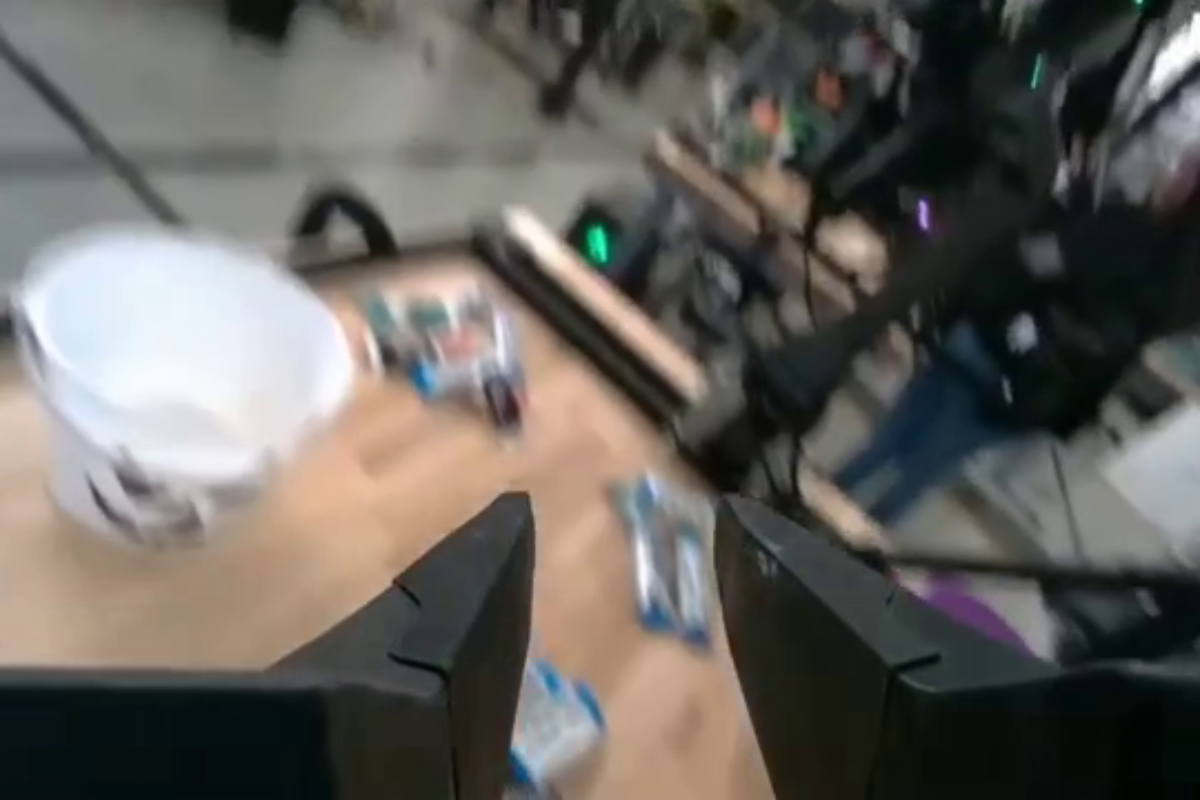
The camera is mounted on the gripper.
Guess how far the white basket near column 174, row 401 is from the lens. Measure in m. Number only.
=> 0.455
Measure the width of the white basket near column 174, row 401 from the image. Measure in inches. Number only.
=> 5.9
